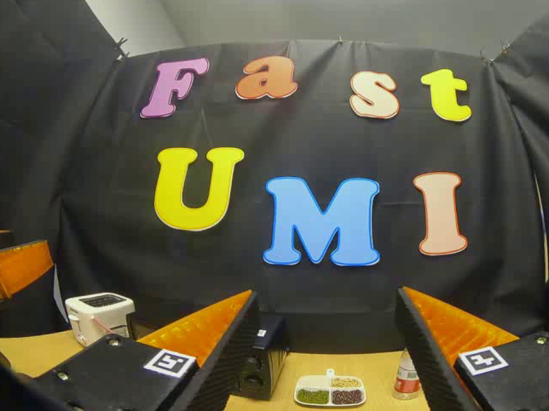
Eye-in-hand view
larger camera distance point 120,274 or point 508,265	Point 120,274.
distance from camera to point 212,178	804 mm.
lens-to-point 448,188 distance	707 mm.
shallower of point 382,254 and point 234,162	Point 382,254.
